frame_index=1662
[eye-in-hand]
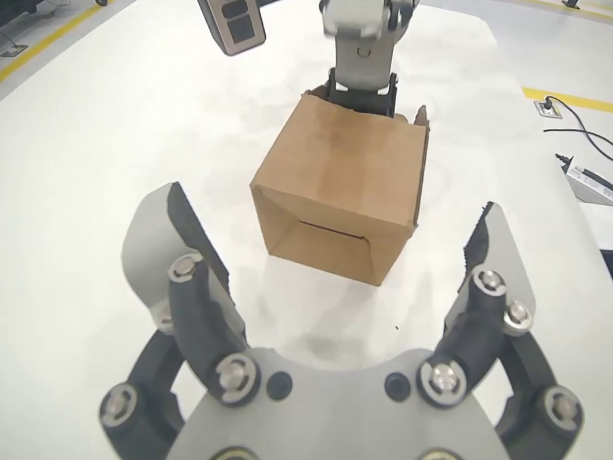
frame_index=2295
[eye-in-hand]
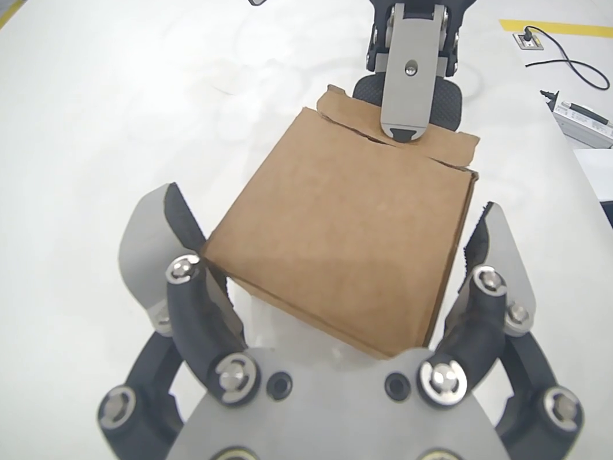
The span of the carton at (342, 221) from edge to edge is 3.5 inches.
